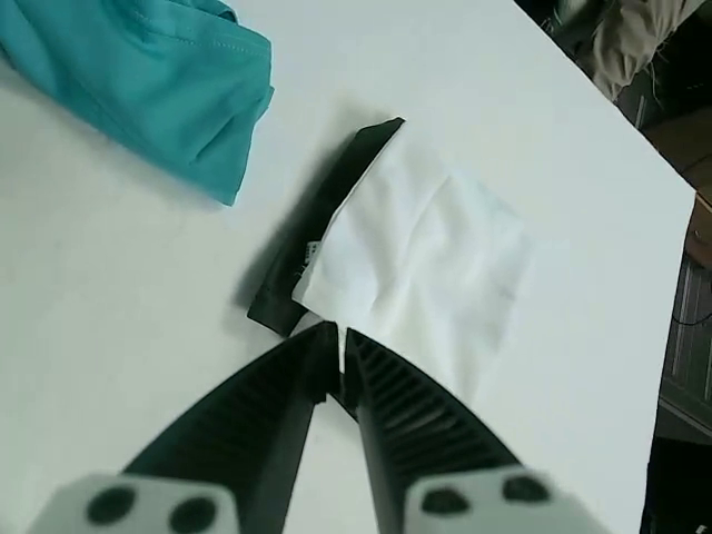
farther item, point (573, 241) vs point (402, 56)	Point (573, 241).
distance between point (81, 95) and point (218, 263)	10.4 cm.
farther of point (81, 95) and point (639, 507)	Point (639, 507).
point (209, 148) depth value	25.8 cm.
